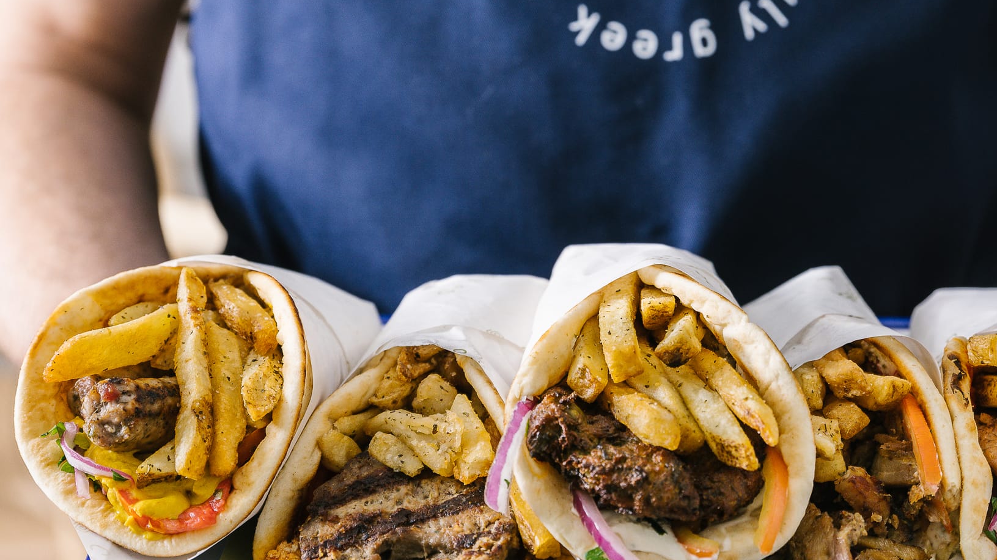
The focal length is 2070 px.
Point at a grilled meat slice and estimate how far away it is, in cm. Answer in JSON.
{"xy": [636, 468], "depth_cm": 66.4}
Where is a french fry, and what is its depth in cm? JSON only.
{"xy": [191, 380], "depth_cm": 67.9}
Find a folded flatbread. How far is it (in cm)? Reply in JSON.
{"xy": [165, 402], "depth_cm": 68.0}
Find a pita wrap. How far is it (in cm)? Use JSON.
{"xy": [744, 355], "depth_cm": 68.6}
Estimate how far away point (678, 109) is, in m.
0.842
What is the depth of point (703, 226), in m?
0.840
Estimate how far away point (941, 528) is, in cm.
69.9
